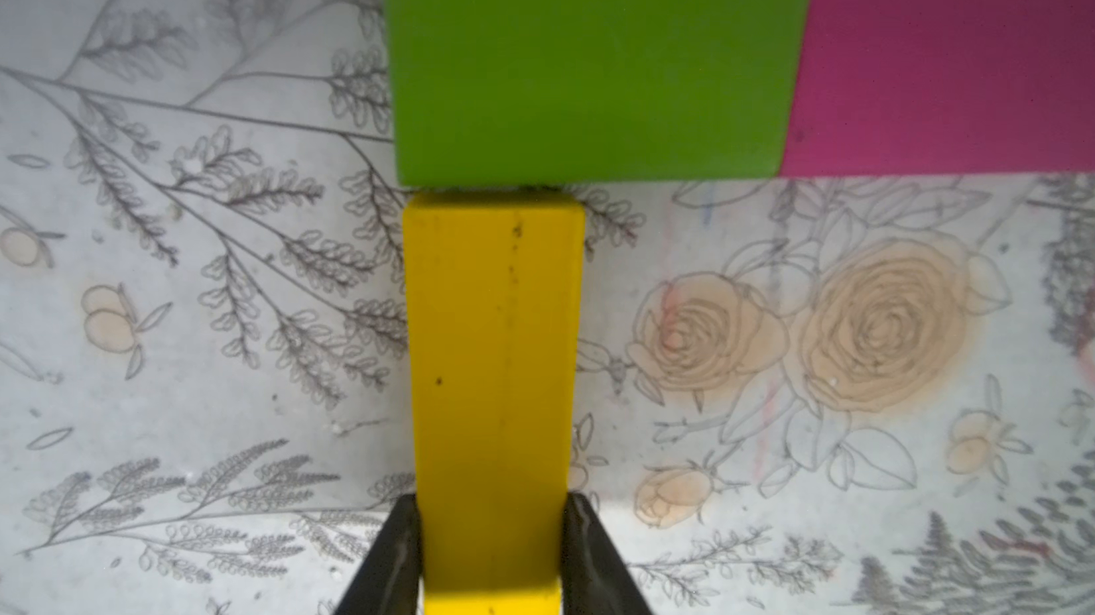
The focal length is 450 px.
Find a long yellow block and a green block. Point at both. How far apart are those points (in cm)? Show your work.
Long yellow block: at (495, 362), depth ~ 7.7 cm
Green block: at (591, 69), depth ~ 6.5 cm
Offset in the image plane ~ 4.4 cm
Depth offset = 7.7 - 6.5 = 1.2 cm
Total distance = sqrt(offset in the image plane**2 + depth offset**2) = sqrt(4.4**2 + 1.2**2) = 4.6 cm
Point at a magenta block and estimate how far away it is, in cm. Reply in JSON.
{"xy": [964, 69], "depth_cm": 6.9}
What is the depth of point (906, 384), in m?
0.10
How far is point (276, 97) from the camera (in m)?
0.08
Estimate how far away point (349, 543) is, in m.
0.11
